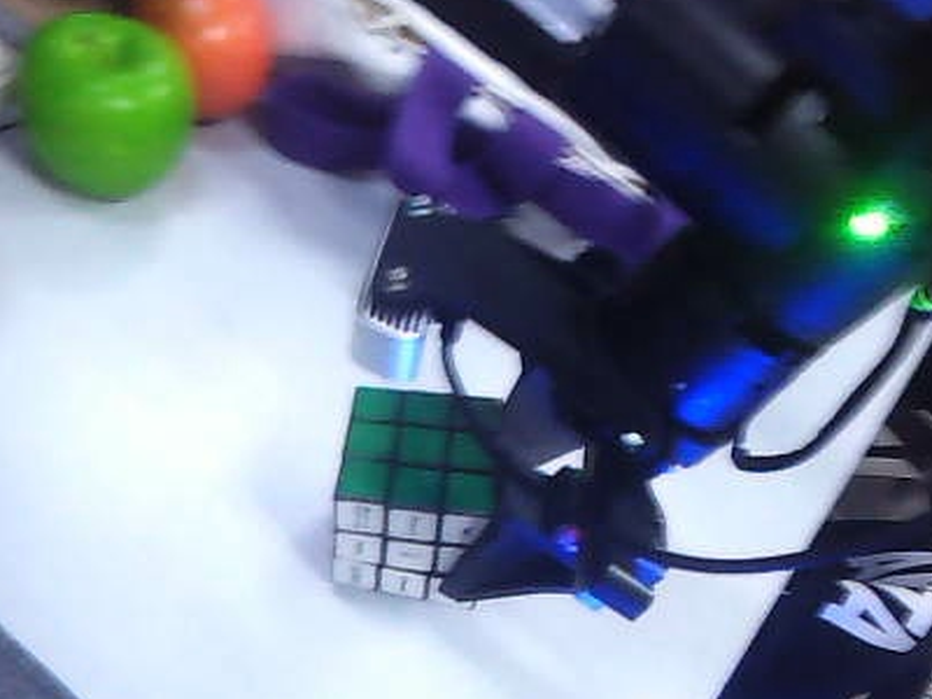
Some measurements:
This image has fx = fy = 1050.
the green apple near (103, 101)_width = 7.7 centimetres
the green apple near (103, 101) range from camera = 46.4 centimetres
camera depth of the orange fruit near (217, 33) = 52.3 centimetres
